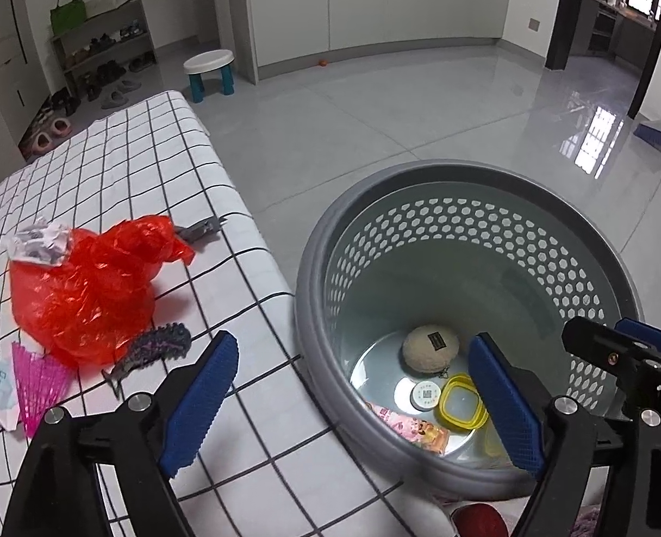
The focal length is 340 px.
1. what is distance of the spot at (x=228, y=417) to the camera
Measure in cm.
Looks like 17.5 cm.
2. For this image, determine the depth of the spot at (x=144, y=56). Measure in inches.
It's about 79.8 in away.
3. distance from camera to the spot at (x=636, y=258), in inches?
Somewhere near 29.2 in.
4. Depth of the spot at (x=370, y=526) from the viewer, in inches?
Maybe 5.2 in.
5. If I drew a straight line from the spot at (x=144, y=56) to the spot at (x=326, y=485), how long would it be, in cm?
Around 305.7 cm.
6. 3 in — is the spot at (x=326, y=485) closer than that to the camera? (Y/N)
N
